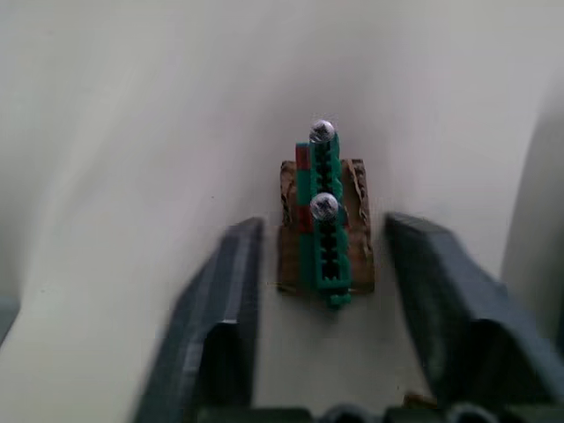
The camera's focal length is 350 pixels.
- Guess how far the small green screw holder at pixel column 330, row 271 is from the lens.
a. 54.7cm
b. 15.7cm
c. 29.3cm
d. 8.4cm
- d
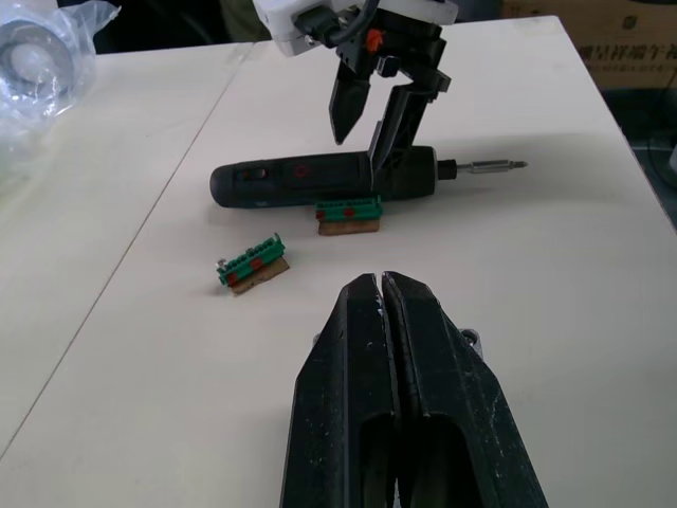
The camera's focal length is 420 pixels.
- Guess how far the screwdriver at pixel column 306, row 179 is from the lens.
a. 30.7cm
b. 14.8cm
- a
